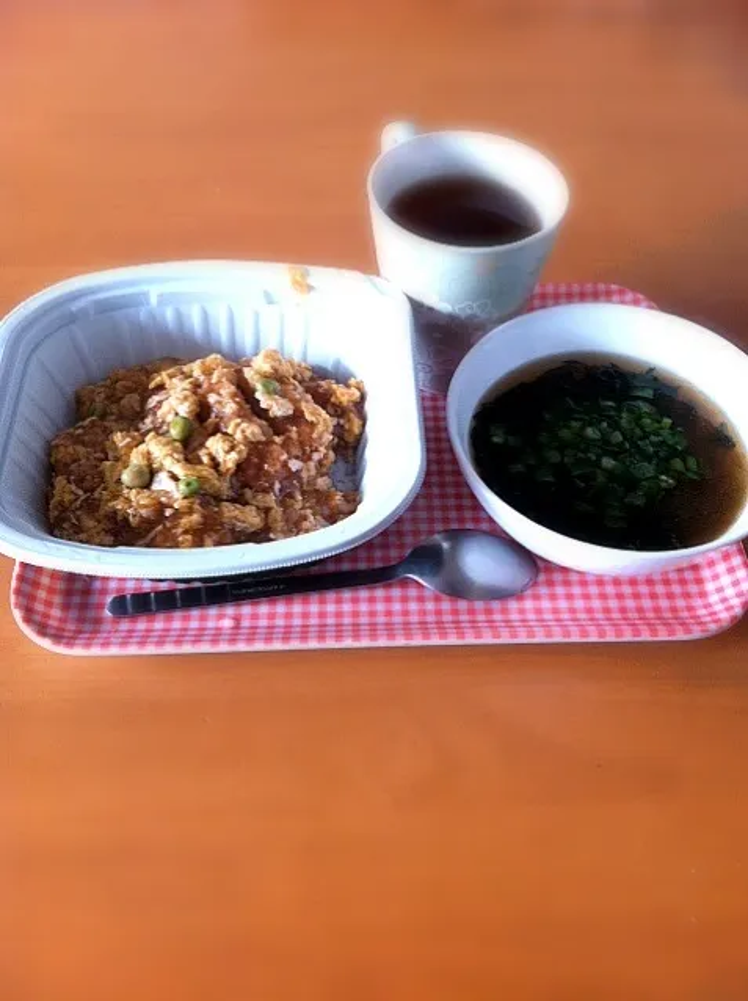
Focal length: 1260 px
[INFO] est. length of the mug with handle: 11.6 centimetres
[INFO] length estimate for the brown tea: 7.0 centimetres
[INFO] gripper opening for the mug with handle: 8.1 centimetres
